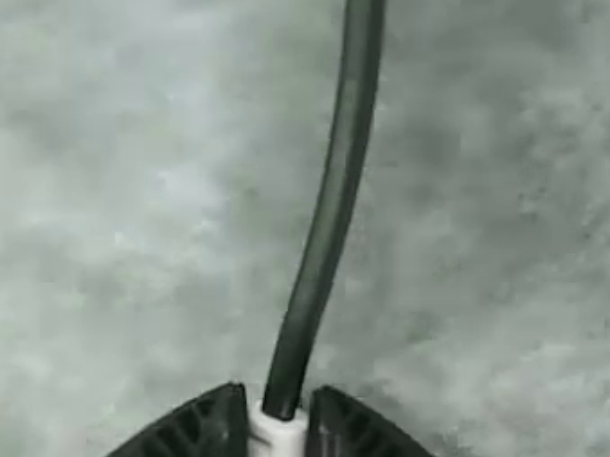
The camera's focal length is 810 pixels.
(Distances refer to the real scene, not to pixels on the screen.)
Q: distance point 421,256 and point 299,98
Use a full sentence.
A: The vector from point 421,256 to point 299,98 has a length of 3.3 centimeters.
Q: How far from point 432,371 is point 605,362? Use a full sentence.
A: The distance of point 605,362 from point 432,371 is about 2.9 centimeters.
Q: Any idea how far point 364,434 is from point 369,423? Use a full sentence.
A: The distance from point 364,434 to point 369,423 is 0.2 centimeters.
Q: Point 605,362 — depth? Use a full sentence.
A: The distance from the camera to point 605,362 comes out to 13.9 centimeters.
Q: How far away does point 421,256 sit from the point where this was shot? Use a full sentence.
A: Point 421,256 appears at a camera distance of 13.4 centimeters.
Q: Say the depth of point 432,371. Use a full sentence.
A: The camera is separated from point 432,371 by 14.1 centimeters.
